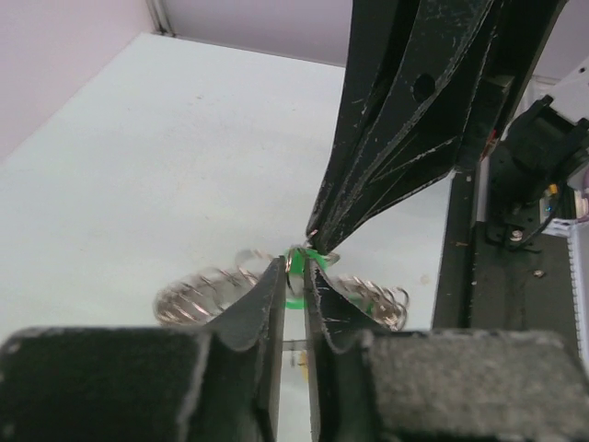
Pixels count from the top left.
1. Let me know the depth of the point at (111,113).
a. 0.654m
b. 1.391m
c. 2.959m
a
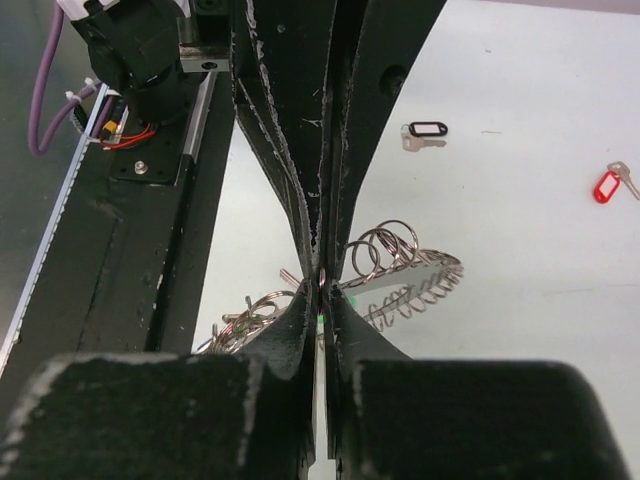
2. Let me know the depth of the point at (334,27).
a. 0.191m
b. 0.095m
b
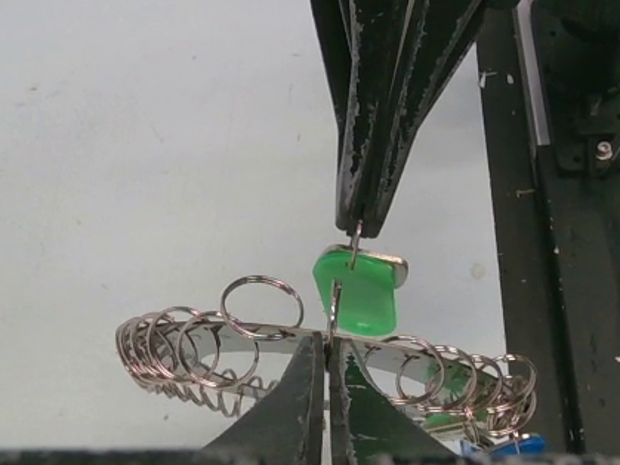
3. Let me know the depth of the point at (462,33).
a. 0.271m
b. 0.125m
b
